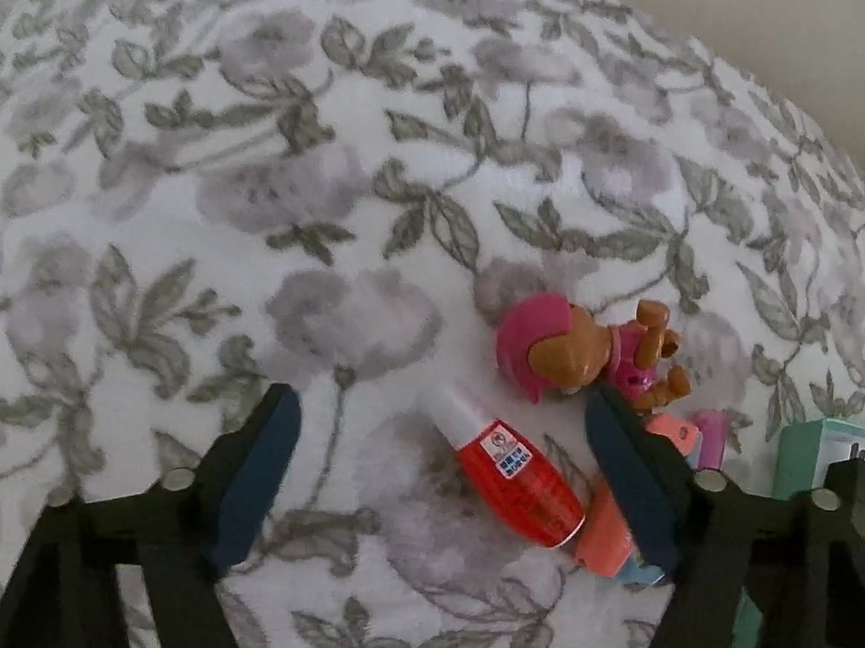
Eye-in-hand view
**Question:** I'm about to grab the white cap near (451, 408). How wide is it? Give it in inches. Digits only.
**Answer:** 0.7

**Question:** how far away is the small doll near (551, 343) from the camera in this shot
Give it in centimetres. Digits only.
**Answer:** 14.2

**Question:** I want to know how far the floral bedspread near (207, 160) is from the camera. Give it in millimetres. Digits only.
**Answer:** 190

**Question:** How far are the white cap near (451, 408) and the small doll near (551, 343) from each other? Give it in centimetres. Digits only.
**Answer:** 4.3

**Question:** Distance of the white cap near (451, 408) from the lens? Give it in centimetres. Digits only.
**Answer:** 15.4

